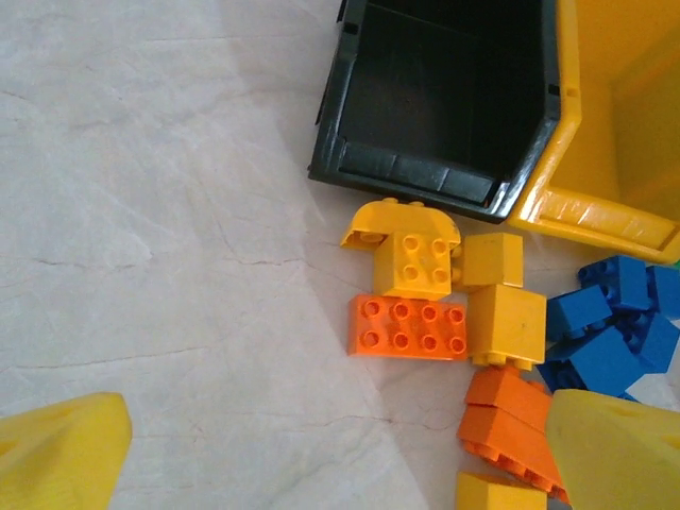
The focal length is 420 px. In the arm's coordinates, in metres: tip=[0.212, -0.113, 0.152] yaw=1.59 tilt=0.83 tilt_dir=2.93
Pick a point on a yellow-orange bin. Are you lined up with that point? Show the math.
Yellow-orange bin: at (622, 118)
Where the gripper would land if lowered vertically: (272, 409)
Gap right in the picture ≈ 0.258 m
Gap up in the picture ≈ 0.208 m
Picture right, in the arm's axes = (cos(yaw), sin(yaw)) = (cos(1.59), sin(1.59)) = (-0.019, 1.000)
Picture up, in the arm's axes = (-sin(yaw), cos(yaw)) = (-1.000, -0.019)
Move = gap right × picture right + gap up × picture up = 0.258 × (-0.019, 1.000) + 0.208 × (-1.000, -0.019) = (-0.213, 0.254) m
New position = tip + move = (0.212, -0.113) + (-0.213, 0.254) = (-0.001, 0.141) m
Length of the move = √((-0.213)² + 0.254²) = 0.331 m
Lined up (within 0.02 m)? 0.331 ≥ 0.02, so no
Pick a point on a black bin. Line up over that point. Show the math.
Black bin: at (445, 97)
Where the gripper would land if lowered vertically: (272, 409)
Gap right in the picture ≈ 0.114 m
Gap up in the picture ≈ 0.211 m
Picture right, in the arm's axes = (cos(yaw), sin(yaw)) = (cos(1.59), sin(1.59)) = (-0.019, 1.000)
Picture up, in the arm's axes = (-sin(yaw), cos(yaw)) = (-1.000, -0.019)
Move = gap right × picture right + gap up × picture up = 0.114 × (-0.019, 1.000) + 0.211 × (-1.000, -0.019) = (-0.213, 0.110) m
New position = tip + move = (0.212, -0.113) + (-0.213, 0.110) = (-0.001, -0.003) m
Length of the move = √((-0.213)² + 0.110²) = 0.240 m
Lined up before the move (within 0.02 m)? 0.240 ≥ 0.02, so no
